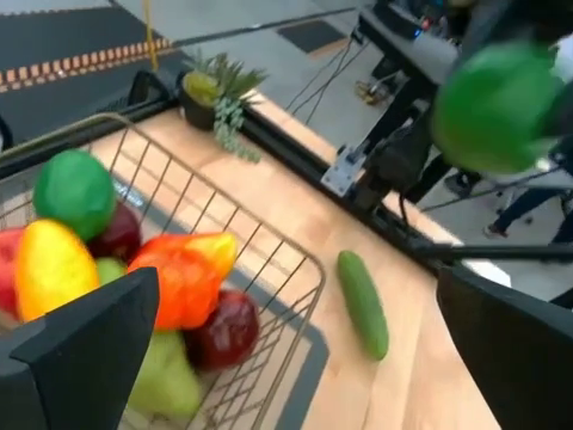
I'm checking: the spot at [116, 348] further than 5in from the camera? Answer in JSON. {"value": false}
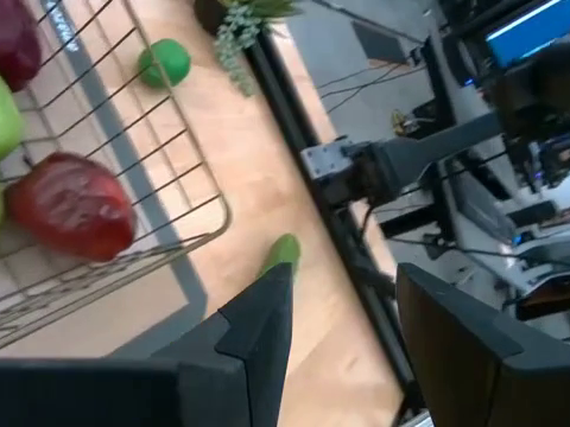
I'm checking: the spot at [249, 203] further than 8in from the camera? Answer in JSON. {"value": true}
